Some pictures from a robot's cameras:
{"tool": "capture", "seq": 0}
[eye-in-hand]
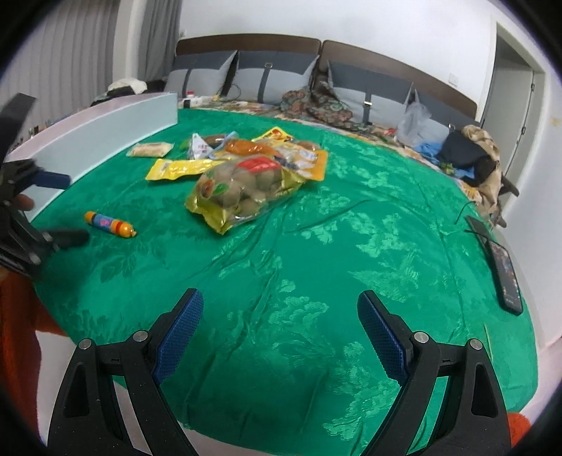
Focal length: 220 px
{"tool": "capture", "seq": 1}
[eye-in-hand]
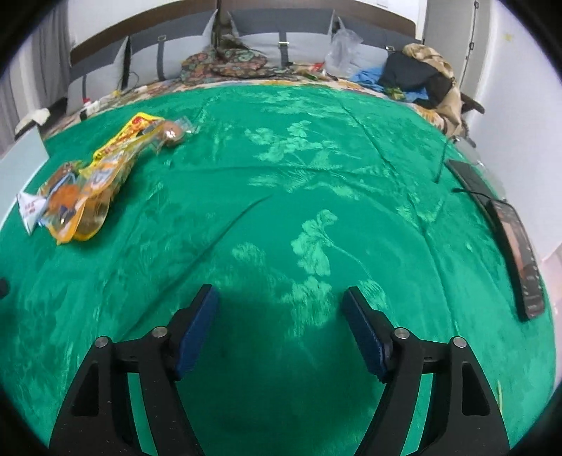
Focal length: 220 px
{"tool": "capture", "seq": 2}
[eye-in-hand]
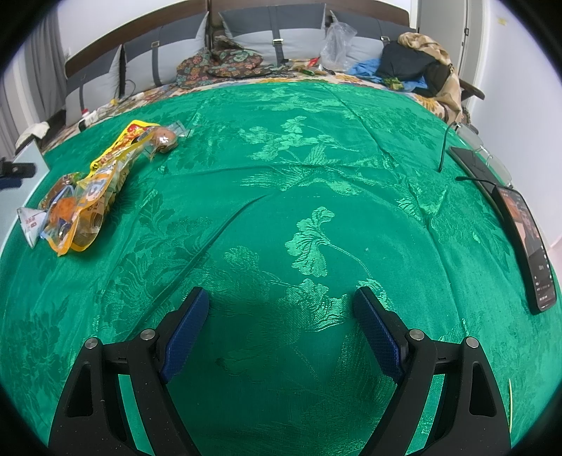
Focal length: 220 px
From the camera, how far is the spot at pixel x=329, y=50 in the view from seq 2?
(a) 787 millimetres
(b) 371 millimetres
(a)
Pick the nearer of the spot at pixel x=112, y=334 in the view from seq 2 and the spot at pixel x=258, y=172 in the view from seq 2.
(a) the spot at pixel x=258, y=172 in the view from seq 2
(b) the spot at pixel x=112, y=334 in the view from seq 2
(b)
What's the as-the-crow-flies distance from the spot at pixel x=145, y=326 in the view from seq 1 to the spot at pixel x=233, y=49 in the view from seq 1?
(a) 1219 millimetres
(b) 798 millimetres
(a)
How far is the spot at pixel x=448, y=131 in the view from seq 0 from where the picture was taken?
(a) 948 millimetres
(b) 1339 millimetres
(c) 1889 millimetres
(a)
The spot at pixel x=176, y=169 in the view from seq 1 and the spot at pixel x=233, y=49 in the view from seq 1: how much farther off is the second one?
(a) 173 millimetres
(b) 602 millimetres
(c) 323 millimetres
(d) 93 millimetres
(b)
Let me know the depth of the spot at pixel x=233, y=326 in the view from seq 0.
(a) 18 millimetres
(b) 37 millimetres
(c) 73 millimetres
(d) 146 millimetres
(d)
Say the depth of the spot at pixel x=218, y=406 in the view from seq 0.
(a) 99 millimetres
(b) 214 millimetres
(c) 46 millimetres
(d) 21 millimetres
(a)
